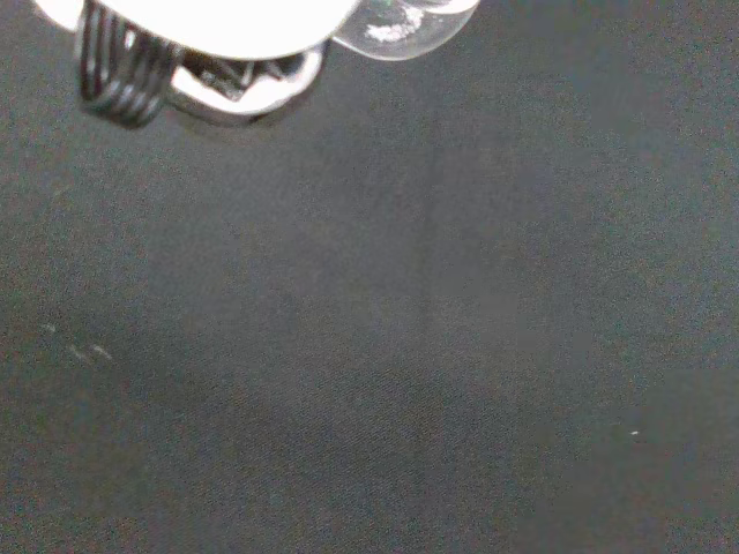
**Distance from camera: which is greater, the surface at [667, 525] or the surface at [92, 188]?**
surface at [667, 525]

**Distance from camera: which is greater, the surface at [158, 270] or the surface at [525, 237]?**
surface at [525, 237]

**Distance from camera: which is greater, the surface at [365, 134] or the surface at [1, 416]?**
surface at [365, 134]

